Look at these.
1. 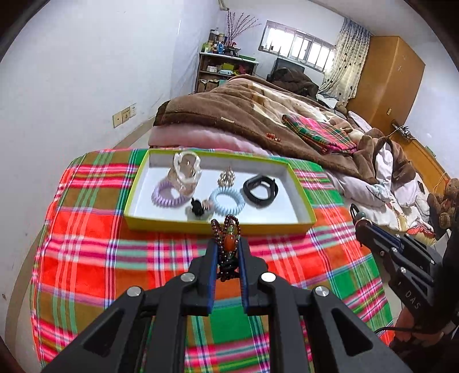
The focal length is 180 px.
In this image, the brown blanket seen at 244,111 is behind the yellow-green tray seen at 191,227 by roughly 349 mm.
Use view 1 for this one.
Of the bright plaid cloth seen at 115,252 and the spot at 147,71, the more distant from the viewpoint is the spot at 147,71.
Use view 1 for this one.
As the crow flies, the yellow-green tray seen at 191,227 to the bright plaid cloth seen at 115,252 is 109 mm.
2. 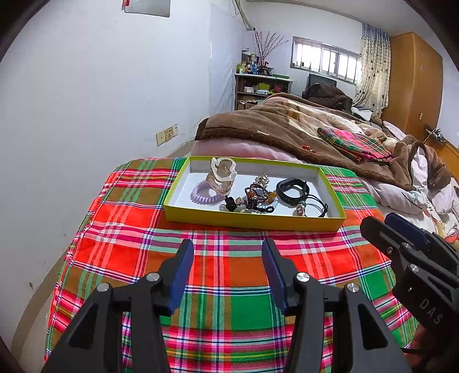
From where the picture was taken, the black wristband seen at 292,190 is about 323 mm away.
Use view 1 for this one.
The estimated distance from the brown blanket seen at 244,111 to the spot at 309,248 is 499 mm.
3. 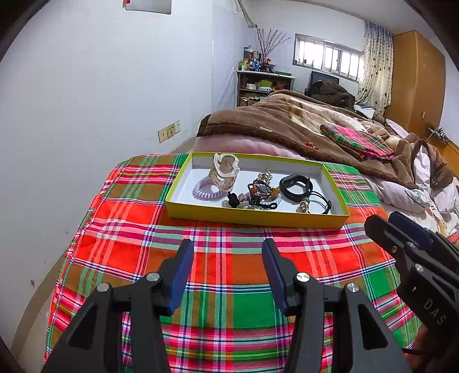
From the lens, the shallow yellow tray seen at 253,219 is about 241 mm away.
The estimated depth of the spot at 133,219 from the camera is 248 mm.
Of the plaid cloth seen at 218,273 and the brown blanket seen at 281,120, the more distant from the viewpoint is the brown blanket.
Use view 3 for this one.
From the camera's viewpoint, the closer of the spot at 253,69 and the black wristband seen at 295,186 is the black wristband seen at 295,186.
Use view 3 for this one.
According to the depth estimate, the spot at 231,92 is 1941 mm from the camera.
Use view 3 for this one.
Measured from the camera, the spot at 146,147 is 1036 mm away.
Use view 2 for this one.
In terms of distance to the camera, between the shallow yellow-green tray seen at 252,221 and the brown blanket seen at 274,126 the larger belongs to the brown blanket.
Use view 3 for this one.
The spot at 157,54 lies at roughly 777 mm from the camera.
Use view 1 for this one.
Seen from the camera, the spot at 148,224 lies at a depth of 208 mm.
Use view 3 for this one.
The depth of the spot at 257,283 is 186 mm.
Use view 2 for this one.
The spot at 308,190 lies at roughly 298 mm from the camera.
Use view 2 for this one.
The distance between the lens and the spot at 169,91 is 1050 mm.
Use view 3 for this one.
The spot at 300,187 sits 316 mm from the camera.
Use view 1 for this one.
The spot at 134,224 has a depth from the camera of 208 mm.
